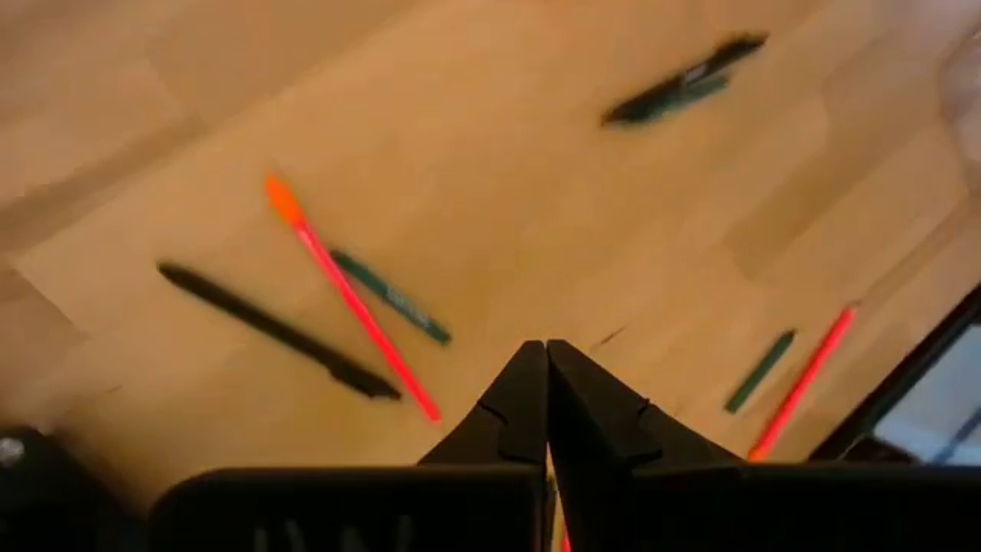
Would the crayon be on the left or right hand side of a person looking over the camera's shoulder? Right
If the wrist turned the camera away from the crayon, would it be turning right or left? Left
